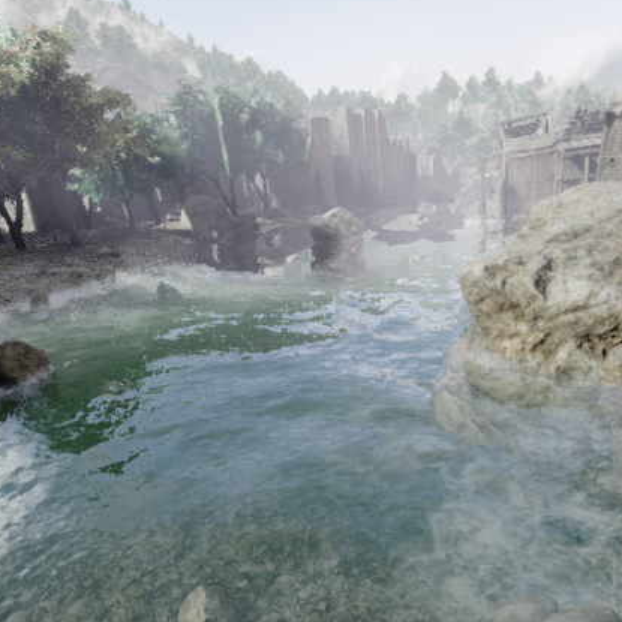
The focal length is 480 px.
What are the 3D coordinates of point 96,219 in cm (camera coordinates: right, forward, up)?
(-2125, 5364, 879)

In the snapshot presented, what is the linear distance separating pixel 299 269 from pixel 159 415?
18353 mm

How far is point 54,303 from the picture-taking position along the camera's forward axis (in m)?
21.1

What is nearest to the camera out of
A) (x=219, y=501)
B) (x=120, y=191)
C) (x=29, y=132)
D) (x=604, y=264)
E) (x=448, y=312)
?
(x=219, y=501)

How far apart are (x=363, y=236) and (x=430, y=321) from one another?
2054cm

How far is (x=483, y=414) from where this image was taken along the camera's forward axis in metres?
8.38

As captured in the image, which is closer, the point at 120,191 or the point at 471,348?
the point at 471,348

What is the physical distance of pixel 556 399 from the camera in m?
8.70

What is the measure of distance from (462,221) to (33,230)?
43.2 m

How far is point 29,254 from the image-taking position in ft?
95.8

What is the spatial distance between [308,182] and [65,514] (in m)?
57.3

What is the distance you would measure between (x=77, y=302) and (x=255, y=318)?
748cm

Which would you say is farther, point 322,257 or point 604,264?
point 322,257

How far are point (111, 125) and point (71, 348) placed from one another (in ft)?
54.8

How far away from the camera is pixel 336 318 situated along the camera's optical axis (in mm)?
17302

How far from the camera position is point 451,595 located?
5.95 m

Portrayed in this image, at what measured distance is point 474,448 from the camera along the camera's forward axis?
870 cm

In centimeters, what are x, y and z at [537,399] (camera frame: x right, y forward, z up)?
(451, 891, -176)

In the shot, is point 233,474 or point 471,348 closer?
point 233,474

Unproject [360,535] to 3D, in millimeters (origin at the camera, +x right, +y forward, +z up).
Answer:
(745, 6801, -3385)

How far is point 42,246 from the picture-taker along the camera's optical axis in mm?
30674

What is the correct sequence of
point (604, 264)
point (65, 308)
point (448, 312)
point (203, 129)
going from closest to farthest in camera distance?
point (604, 264) → point (448, 312) → point (65, 308) → point (203, 129)

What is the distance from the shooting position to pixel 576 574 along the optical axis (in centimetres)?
616
